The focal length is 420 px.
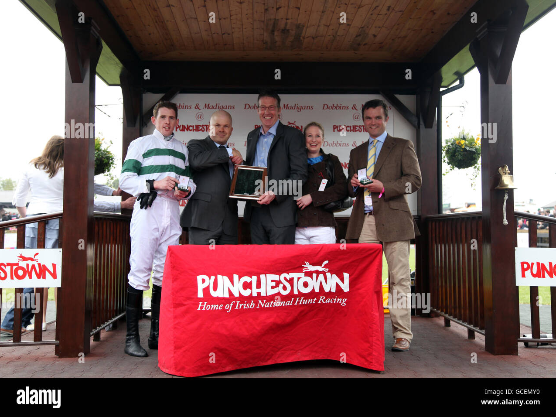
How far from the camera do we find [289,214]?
3623 millimetres

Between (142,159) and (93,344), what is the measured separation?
6.24 feet

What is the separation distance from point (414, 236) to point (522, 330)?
222 centimetres

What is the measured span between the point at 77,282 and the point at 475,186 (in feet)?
23.0

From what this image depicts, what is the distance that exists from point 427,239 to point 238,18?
3534 millimetres

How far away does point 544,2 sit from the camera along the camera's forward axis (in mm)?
3856

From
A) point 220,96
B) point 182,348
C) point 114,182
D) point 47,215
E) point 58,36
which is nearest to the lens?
point 182,348

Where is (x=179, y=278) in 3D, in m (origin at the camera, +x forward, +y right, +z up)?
(2.94, -0.69, -0.49)

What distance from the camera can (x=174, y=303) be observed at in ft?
9.58

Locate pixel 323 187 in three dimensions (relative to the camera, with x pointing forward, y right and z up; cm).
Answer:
(374, 40, 18)

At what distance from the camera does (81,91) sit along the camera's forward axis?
3.66 meters

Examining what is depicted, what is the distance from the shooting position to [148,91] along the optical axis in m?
5.60

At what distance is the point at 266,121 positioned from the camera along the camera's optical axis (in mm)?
3826

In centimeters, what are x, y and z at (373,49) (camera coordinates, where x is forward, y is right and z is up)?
(517, 118, 196)

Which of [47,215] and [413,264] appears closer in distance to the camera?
[47,215]

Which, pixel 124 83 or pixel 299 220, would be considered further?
pixel 124 83

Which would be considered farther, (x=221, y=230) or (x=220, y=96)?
(x=220, y=96)

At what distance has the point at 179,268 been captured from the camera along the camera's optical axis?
2.95m

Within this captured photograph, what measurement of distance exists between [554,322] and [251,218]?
9.77ft

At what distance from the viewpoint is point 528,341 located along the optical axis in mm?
3798

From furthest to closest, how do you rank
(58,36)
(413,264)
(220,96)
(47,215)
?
(413,264), (220,96), (58,36), (47,215)

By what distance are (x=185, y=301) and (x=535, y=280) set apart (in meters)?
3.05

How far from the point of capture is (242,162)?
4.15 metres
